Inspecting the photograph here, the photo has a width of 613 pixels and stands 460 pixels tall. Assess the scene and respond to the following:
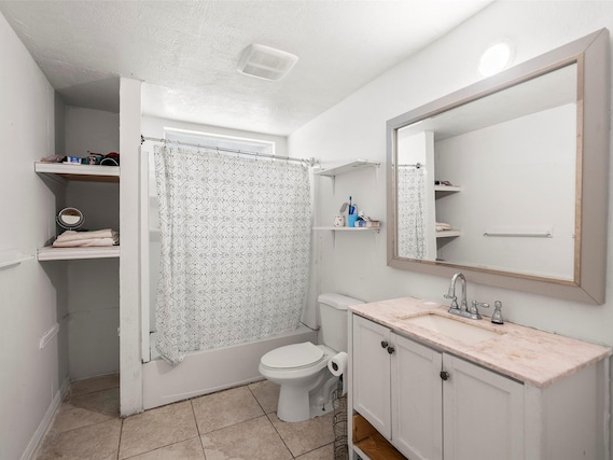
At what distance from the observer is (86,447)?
1834mm

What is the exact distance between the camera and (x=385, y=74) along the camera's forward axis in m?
2.09

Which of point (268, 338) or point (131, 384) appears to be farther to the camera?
point (268, 338)

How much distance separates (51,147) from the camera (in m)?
2.24

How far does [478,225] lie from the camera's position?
5.10 ft

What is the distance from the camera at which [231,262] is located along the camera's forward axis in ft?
8.30

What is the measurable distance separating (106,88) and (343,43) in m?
1.81

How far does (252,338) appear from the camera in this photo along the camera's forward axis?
266cm

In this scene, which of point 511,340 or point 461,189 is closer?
point 511,340

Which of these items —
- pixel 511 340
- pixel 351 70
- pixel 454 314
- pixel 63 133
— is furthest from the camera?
pixel 63 133

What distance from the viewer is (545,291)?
127cm

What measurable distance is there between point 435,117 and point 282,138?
6.83 feet

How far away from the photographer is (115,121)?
9.14 ft

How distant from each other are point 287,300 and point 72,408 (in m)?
1.76

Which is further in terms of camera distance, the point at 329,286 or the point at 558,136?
the point at 329,286

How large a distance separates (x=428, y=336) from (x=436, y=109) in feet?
3.97

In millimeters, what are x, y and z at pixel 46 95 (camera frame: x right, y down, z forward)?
(-1824, -946, 2147)

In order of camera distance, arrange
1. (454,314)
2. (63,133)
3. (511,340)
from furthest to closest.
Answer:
1. (63,133)
2. (454,314)
3. (511,340)

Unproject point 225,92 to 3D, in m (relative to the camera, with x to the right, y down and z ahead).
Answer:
(-0.62, -1.05, 2.35)

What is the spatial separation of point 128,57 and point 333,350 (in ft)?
7.82

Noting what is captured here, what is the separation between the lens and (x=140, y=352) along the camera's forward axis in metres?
2.19

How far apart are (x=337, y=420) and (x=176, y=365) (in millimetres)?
1236

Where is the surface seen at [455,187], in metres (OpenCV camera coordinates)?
(0.80, -0.23, 1.67)
